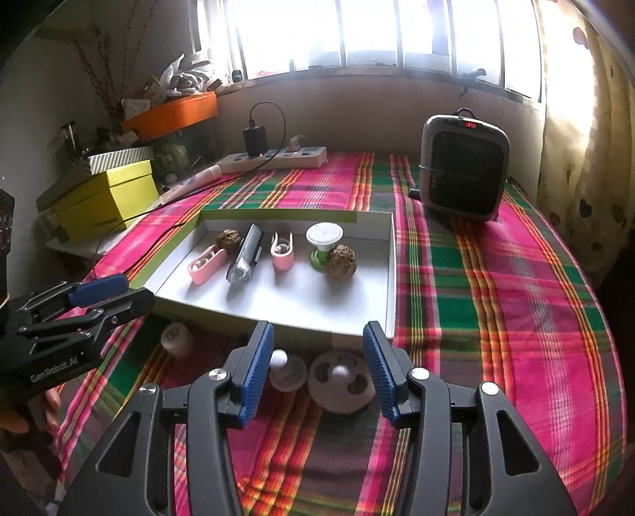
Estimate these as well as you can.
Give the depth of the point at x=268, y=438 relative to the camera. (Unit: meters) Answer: I'd say 0.13 m.
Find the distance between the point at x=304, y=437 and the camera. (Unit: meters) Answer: Its depth is about 0.13 m.
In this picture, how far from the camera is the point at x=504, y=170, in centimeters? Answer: 21 cm from the camera.
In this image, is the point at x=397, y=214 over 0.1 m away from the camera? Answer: Yes.
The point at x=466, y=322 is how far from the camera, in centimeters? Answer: It's roughly 17 cm from the lens.
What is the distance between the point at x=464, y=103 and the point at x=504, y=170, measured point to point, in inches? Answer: Looks like 14 in.
